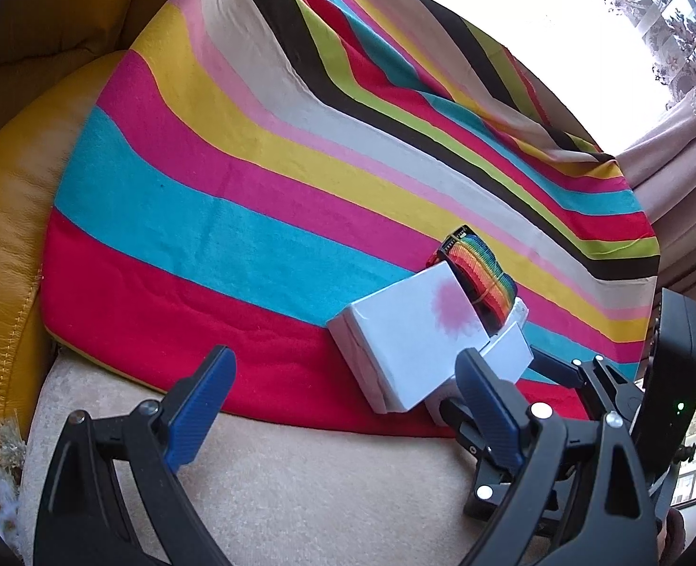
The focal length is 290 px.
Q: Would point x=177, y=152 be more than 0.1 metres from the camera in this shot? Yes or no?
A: Yes
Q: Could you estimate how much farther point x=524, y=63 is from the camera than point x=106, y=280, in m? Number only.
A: 0.261
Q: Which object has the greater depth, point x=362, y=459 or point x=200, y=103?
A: point x=200, y=103
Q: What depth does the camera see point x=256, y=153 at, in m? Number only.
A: 0.207
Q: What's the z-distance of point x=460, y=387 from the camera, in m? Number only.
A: 0.102
